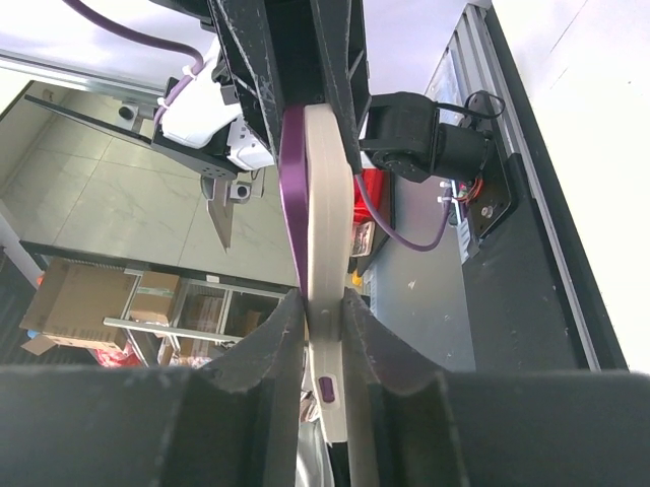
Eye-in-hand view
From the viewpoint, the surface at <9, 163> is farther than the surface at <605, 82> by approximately 2560 millimeters.
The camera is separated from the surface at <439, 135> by 448 millimeters.
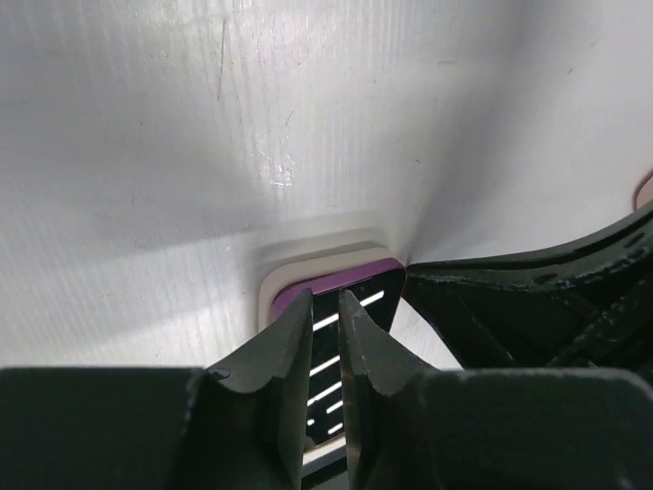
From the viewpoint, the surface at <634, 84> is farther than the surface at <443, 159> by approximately 38 millimeters.
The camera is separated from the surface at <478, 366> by 192 millimeters.
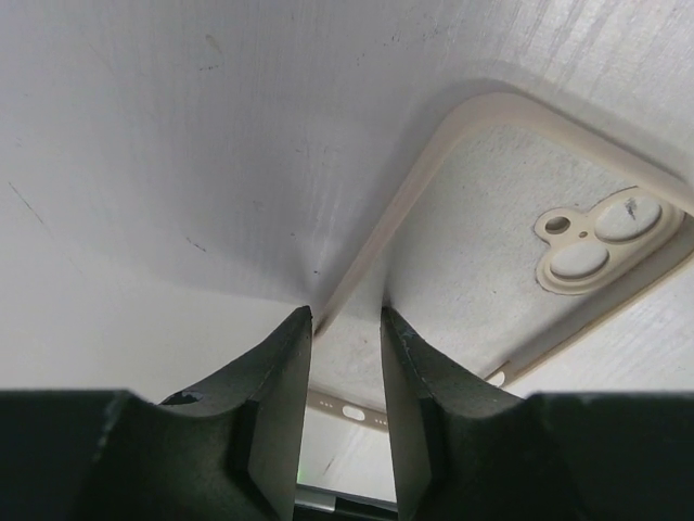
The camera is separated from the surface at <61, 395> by 34 millimeters.
